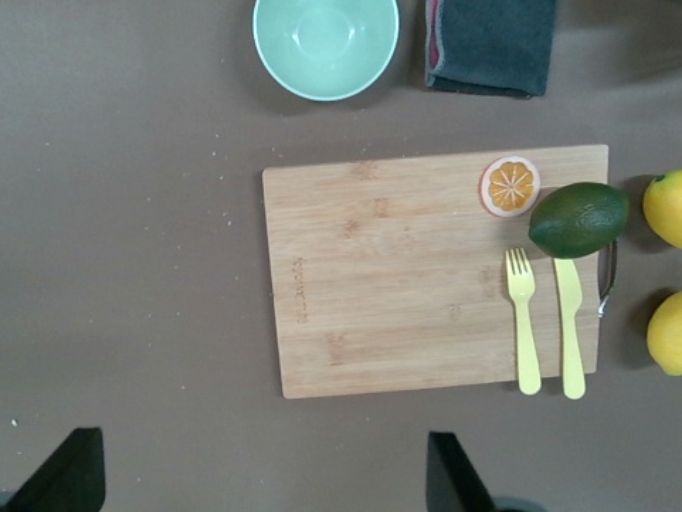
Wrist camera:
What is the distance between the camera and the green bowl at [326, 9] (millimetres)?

482 millimetres or so.

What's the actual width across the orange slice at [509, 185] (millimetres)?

The orange slice at [509, 185]: about 56 millimetres.

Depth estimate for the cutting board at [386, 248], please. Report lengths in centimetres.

The depth is 53.7 centimetres.

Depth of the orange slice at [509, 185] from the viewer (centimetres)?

About 52.0 centimetres.

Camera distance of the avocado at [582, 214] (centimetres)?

47.3 centimetres from the camera.

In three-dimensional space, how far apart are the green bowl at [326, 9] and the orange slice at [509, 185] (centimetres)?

Estimated: 23.4 centimetres.

